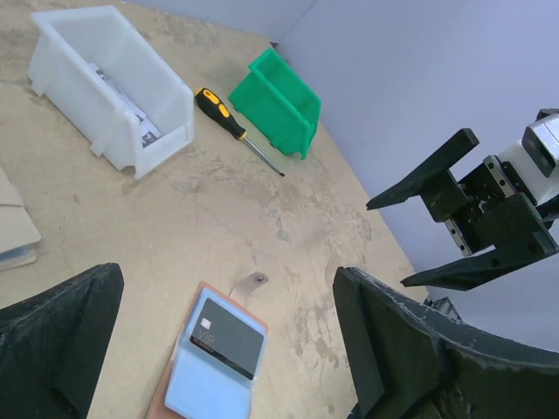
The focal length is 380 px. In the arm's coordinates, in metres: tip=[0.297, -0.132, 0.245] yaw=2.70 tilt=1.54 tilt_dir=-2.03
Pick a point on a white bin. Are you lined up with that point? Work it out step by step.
White bin: at (87, 35)
Where the gripper would land, going straight down: (59, 395)
Gap right in the picture: about -0.099 m (measured parallel to the ground, though from here the point appears right of the landing spot)
Gap up in the picture: about 0.358 m
Picture right, in the arm's axes = (cos(yaw), sin(yaw)) = (cos(2.70), sin(2.70)) = (-0.904, 0.427)
Picture up, in the arm's axes = (-sin(yaw), cos(yaw)) = (-0.427, -0.904)
Move = gap right * picture right + gap up * picture up = -0.099 * (-0.904, 0.427) + 0.358 * (-0.427, -0.904) = (-0.063, -0.366) m
New position = tip + move = (0.297, -0.132) + (-0.063, -0.366) = (0.234, -0.498) m
Length of the move = sqrt((-0.063)^2 + (-0.366)^2) = 0.371 m
Lined up (within 0.02 m)? 0.371 >= 0.02, so no
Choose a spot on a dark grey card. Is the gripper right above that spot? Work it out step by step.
Dark grey card: at (224, 336)
Where the gripper would land, going straight down: (59, 395)
Gap right in the picture: about 0.144 m
Gap up in the picture: about 0.078 m
Picture right, in the arm's axes = (cos(yaw), sin(yaw)) = (cos(2.70), sin(2.70)) = (-0.904, 0.427)
Picture up, in the arm's axes = (-sin(yaw), cos(yaw)) = (-0.427, -0.904)
Move = gap right * picture right + gap up * picture up = 0.144 * (-0.904, 0.427) + 0.078 * (-0.427, -0.904) = (-0.163, -0.009) m
New position = tip + move = (0.297, -0.132) + (-0.163, -0.009) = (0.134, -0.141) m
Length of the move = sqrt((-0.163)^2 + (-0.009)^2) = 0.163 m
Lined up (within 0.02 m)? 0.163 >= 0.02, so no
